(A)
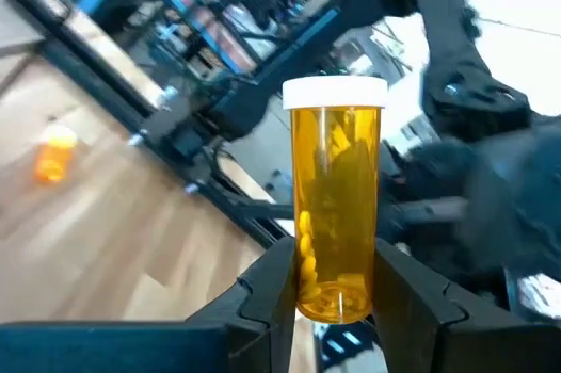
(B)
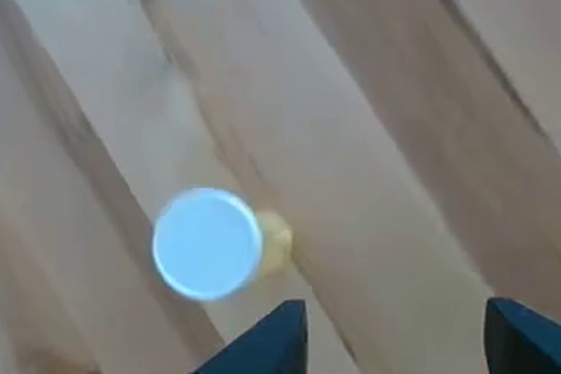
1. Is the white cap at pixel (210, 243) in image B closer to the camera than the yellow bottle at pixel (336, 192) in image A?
no
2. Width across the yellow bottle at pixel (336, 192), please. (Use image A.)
about 2.3 cm
